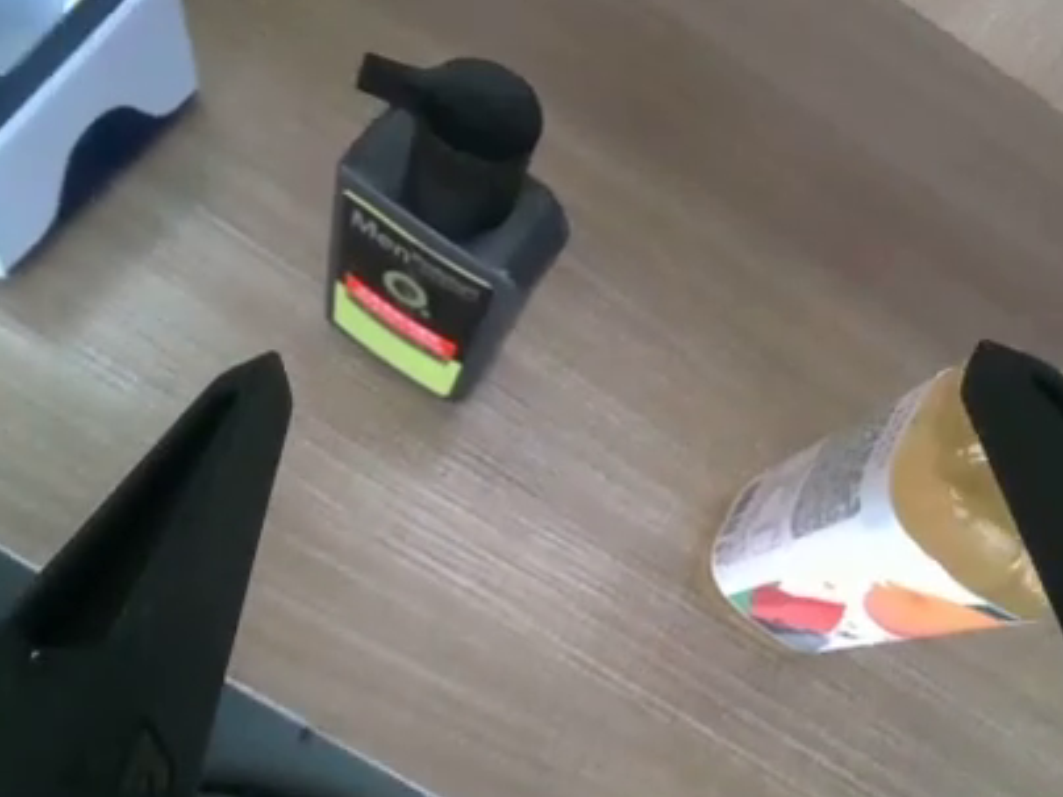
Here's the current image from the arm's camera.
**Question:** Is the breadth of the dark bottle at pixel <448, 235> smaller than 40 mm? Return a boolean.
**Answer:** false

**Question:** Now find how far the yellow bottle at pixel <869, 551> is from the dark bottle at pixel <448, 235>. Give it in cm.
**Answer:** Just about 13.8 cm.

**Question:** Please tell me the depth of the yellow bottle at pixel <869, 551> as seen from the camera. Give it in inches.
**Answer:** Looks like 8.7 in.

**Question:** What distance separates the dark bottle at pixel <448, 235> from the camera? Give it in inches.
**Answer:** Somewhere near 9.2 in.

